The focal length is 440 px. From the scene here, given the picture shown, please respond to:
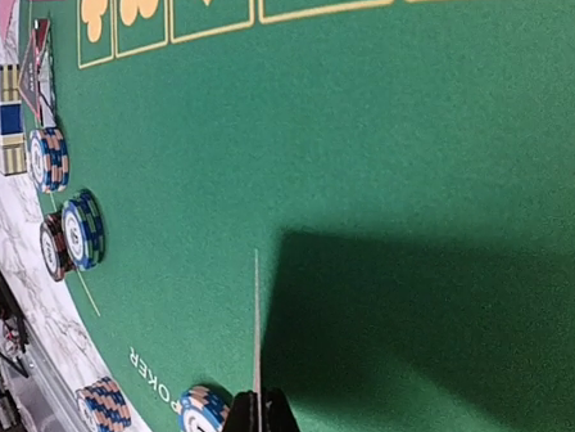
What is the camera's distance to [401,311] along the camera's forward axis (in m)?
0.11

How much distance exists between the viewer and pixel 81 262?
0.729 ft

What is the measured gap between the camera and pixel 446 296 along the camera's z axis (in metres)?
0.10

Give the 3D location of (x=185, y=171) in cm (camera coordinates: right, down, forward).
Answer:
(-3.6, -1.6, 15.5)

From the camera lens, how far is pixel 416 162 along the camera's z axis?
0.312ft

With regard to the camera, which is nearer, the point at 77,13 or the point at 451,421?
the point at 451,421

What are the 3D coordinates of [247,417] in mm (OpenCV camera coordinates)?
(-7, 40, 81)

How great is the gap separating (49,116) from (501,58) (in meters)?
0.25

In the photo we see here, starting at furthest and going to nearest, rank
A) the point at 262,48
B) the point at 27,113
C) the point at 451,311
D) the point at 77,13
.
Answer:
1. the point at 27,113
2. the point at 77,13
3. the point at 262,48
4. the point at 451,311

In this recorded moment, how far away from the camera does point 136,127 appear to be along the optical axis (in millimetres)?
172

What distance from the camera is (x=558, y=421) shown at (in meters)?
0.08

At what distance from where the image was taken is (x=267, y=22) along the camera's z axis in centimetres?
11.5

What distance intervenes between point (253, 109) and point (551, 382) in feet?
0.35

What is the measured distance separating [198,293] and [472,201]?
11.1 cm

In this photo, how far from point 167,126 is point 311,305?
0.275ft

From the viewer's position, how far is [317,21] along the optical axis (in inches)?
4.09

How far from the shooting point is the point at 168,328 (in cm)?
18.8

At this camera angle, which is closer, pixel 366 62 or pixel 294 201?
pixel 366 62

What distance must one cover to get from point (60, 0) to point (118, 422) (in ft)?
0.88

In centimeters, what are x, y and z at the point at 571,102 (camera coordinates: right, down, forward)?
(5.4, -2.0, 6.9)

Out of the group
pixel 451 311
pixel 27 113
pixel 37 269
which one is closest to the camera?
pixel 451 311

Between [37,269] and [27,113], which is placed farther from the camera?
[37,269]

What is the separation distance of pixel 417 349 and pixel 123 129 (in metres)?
0.15
